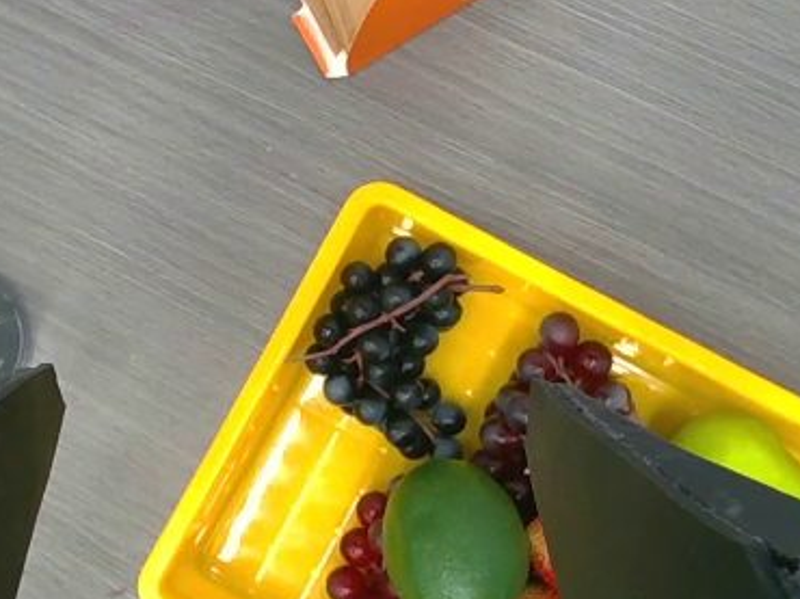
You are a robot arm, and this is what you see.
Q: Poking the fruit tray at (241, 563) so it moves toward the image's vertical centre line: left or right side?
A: Left.
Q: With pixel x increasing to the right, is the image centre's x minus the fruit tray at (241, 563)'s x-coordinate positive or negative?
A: Positive.
